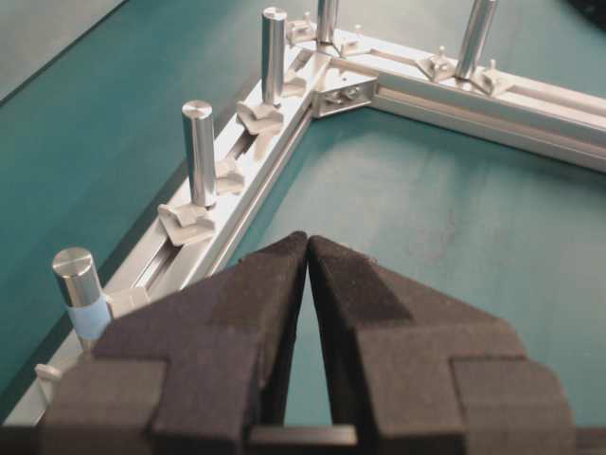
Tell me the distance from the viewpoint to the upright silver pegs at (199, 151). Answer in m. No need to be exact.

Approx. 0.25 metres

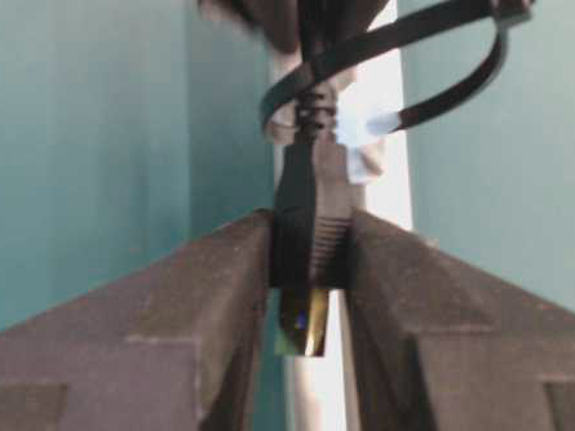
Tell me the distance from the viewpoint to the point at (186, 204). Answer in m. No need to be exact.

Approx. 0.21 metres

